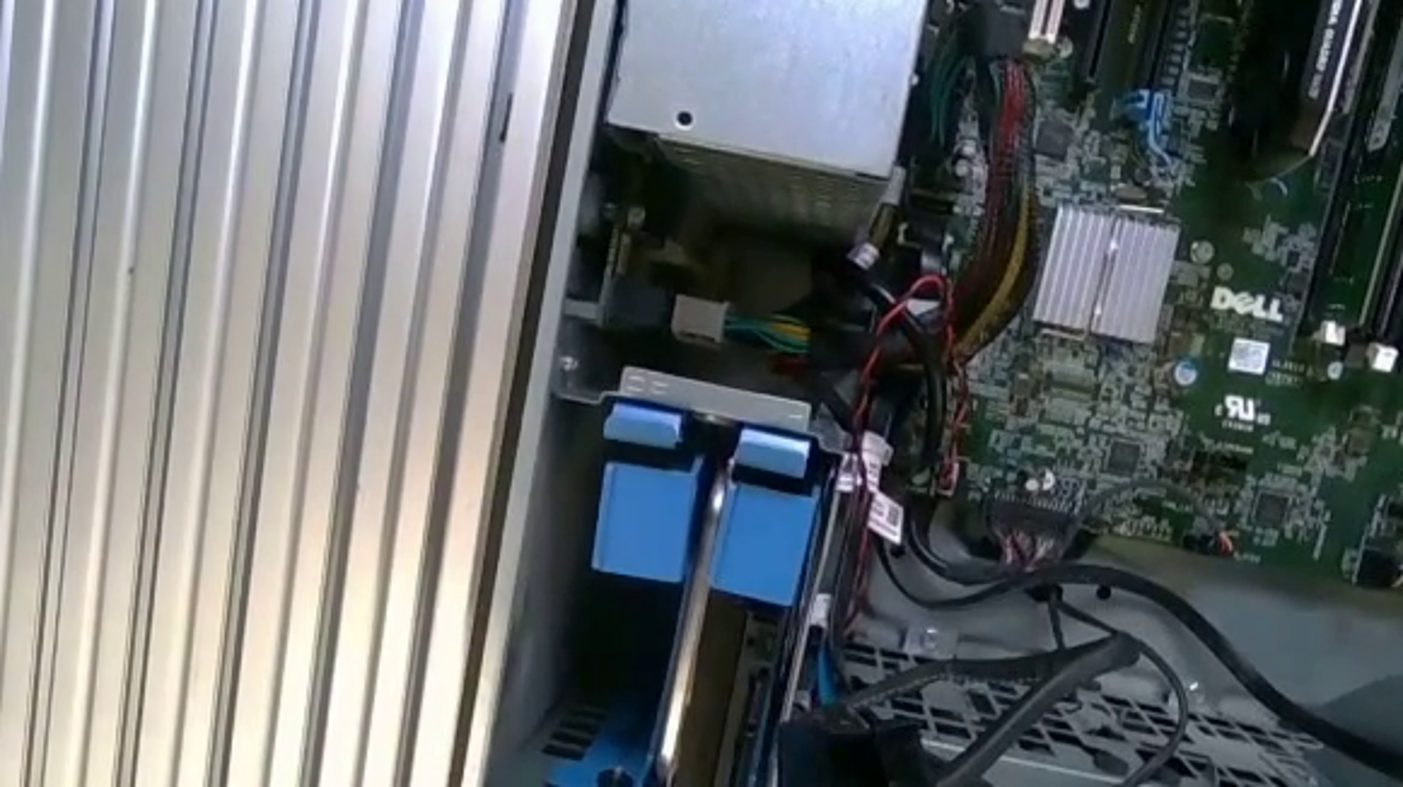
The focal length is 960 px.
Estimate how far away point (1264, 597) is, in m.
0.38
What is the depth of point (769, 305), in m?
0.35
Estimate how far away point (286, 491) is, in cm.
38.2
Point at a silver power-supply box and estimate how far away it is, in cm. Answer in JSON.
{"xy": [776, 10], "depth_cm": 20.3}
